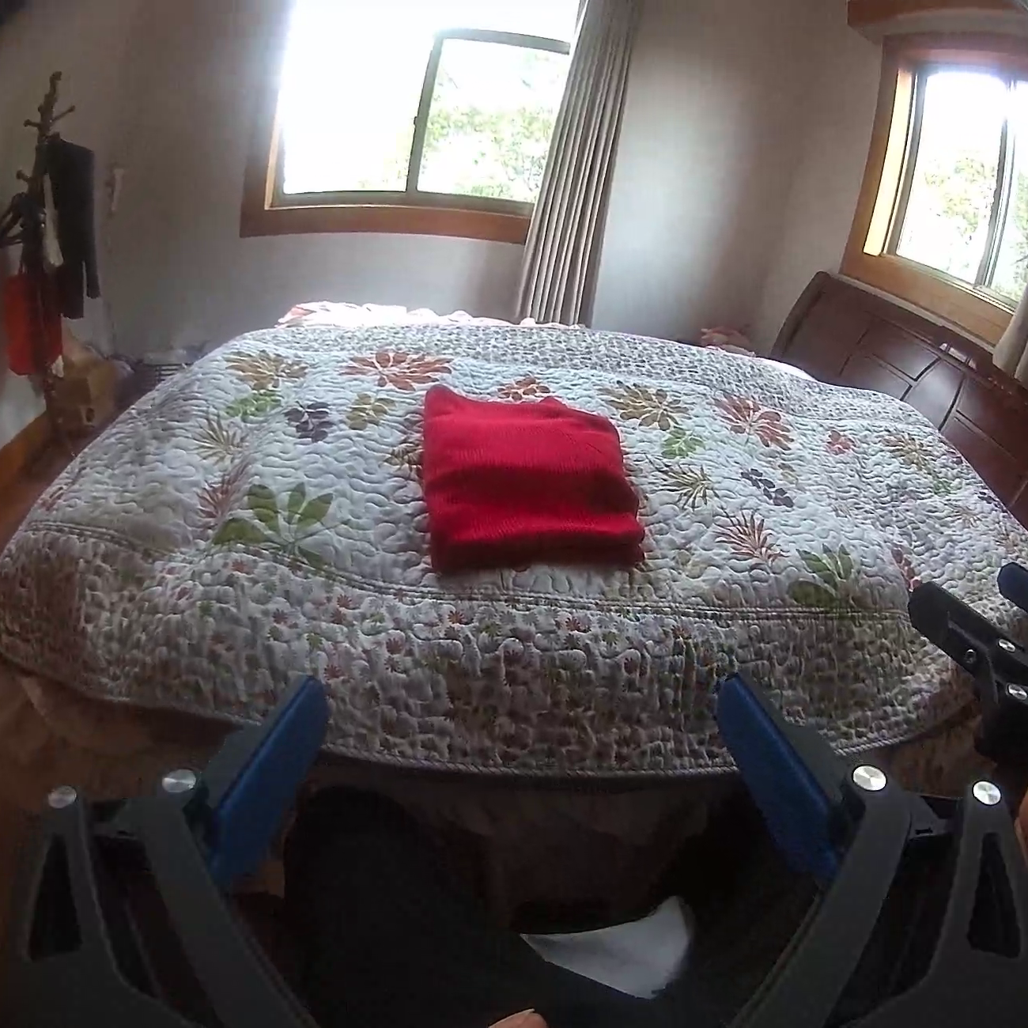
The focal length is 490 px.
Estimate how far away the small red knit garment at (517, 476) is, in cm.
52.4
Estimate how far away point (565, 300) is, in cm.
206.0
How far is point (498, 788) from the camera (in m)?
0.38
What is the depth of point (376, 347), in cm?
76.7
